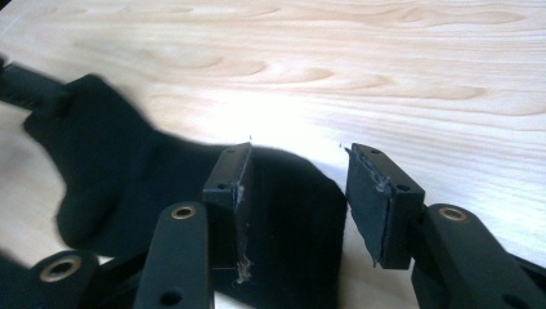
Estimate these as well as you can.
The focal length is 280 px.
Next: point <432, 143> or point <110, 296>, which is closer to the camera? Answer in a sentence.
The nearer to the camera, of point <432, 143> and point <110, 296>, is point <110, 296>.
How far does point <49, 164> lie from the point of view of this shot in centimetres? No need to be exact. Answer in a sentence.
The photo places point <49, 164> at a depth of 23cm.
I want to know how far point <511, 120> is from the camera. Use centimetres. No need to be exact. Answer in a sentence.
In camera coordinates, point <511, 120> has a depth of 14cm.
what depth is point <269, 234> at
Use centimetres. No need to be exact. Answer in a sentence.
Point <269, 234> appears at a camera distance of 13cm.
